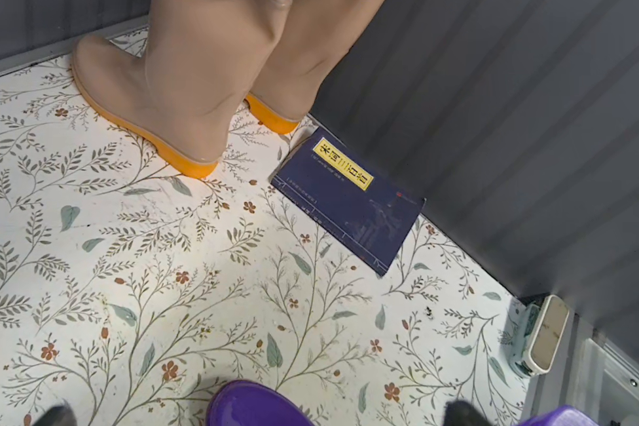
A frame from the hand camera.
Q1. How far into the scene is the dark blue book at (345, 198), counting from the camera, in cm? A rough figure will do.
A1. 60 centimetres from the camera.

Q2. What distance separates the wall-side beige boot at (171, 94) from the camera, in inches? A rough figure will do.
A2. Maybe 19 inches.

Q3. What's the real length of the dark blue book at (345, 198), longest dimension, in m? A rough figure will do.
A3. 0.19 metres end to end.

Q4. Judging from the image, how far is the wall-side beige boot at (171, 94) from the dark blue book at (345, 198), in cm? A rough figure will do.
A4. That's roughly 27 centimetres.

